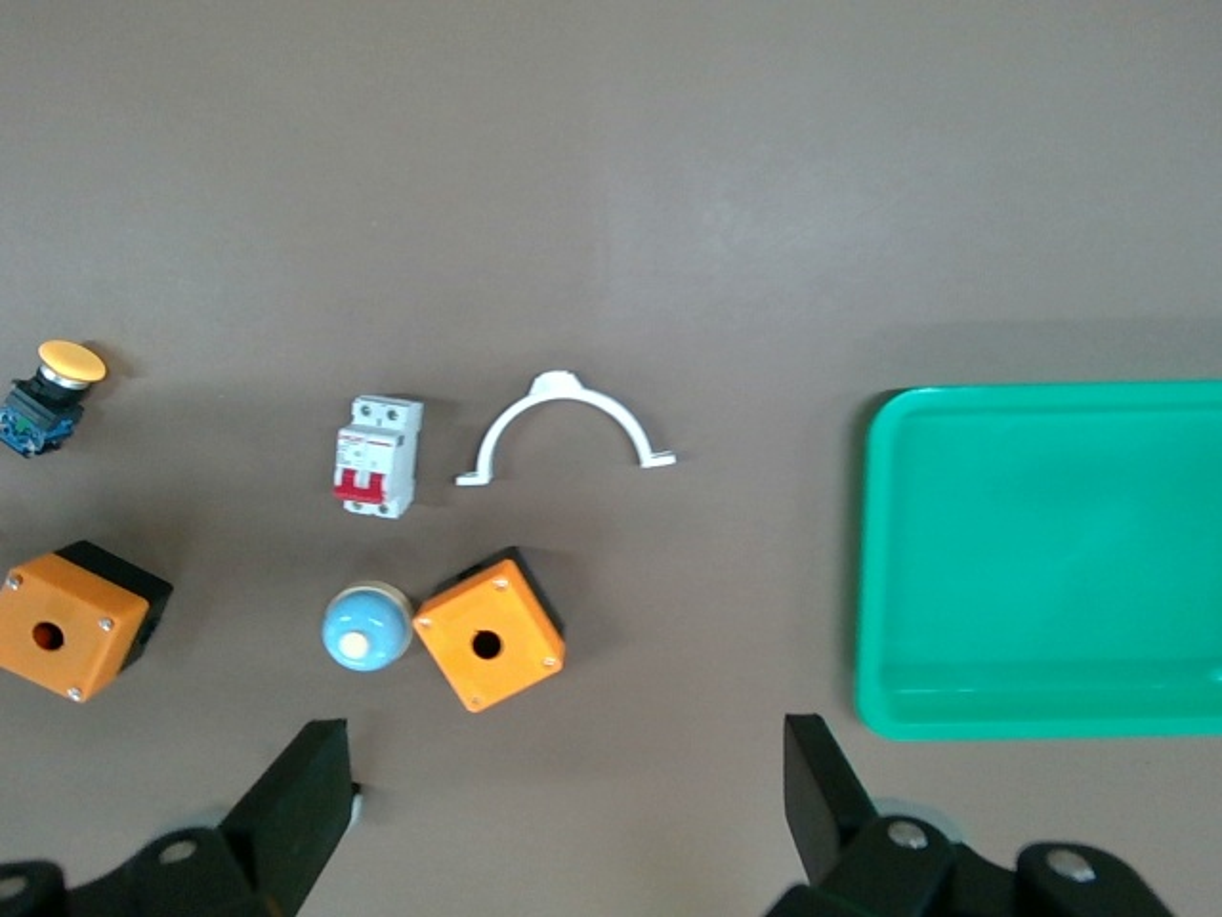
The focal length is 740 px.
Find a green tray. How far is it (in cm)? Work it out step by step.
Position in the image: (1041, 549)
Endpoints: (1039, 384), (1039, 736)
Apparent size = 736 - 384 = 352 px
Actual size ~ 26.3 cm
Depth = focal length * actual size / apparent size = 740 * 26.3 / 352 = 55.3 cm
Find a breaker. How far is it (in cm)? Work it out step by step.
Position in the image: (375, 447)
Endpoints: (336, 451), (416, 460)
Apparent size = sqrt((416 - 336)**2 + (460 - 451)**2) = 81 px
Actual size ~ 5.5 cm
Depth = focal length * actual size / apparent size = 740 * 5.5 / 81 = 50.2 cm
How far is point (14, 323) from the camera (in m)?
0.517
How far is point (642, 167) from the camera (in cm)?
49.2
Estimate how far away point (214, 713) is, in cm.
57.9
